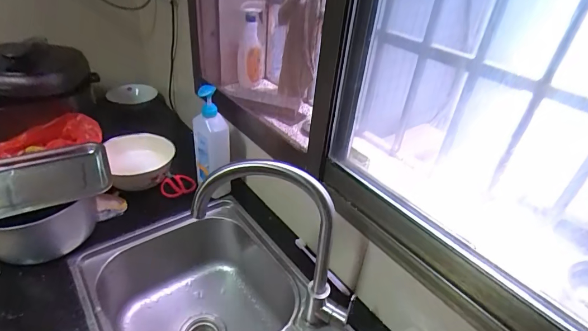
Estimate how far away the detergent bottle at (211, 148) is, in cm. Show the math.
Edges: (207, 84), (216, 198)
Real span: about 29.0 cm
Span in the image = sqrt((216 - 207)^2 + (198 - 84)^2) = 114 px
Focal length: about 350 px
Depth = focal length * real span / span in the image = 350 * 29.0 / 114 = 89.0 cm
